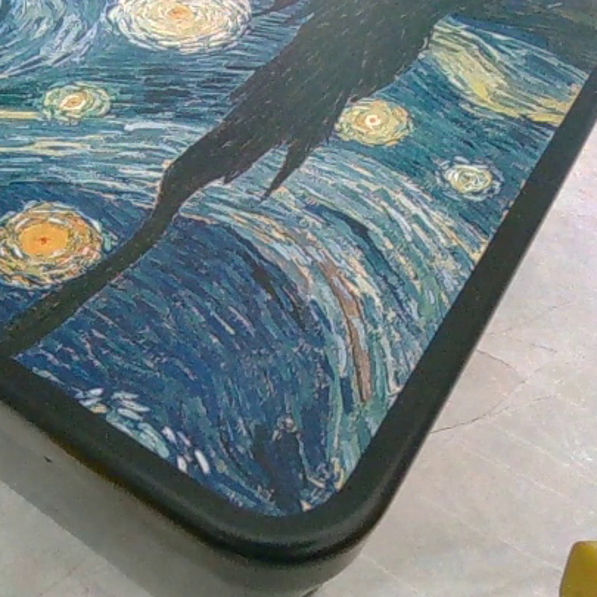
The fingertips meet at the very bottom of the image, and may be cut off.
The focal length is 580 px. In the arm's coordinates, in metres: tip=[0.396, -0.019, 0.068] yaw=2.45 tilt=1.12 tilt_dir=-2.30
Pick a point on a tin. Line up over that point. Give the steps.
Tin: pixel (245, 266)
Spot straight below the gripper: (272, 574)
Offset right in the picture: about -0.006 m
Offset up in the picture: about 0.034 m
Picture right, in the arm's axes = (cos(yaw), sin(yaw)) = (cos(2.45), sin(2.45)) = (-0.770, 0.638)
Picture up, in the arm's axes = (-sin(yaw), cos(yaw)) = (-0.638, -0.770)
Move = offset right * picture right + offset up * picture up = -0.006 * (-0.770, 0.638) + 0.034 * (-0.638, -0.770) = (-0.017, -0.030) m
Goal = tip + move = (0.396, -0.019) + (-0.017, -0.030) = (0.379, -0.049) m
Distance to move = sqrt((-0.017)^2 + (-0.030)^2) = 0.034 m
Lined up before the move (within 0.02 m)? 0.034 >= 0.02, so no
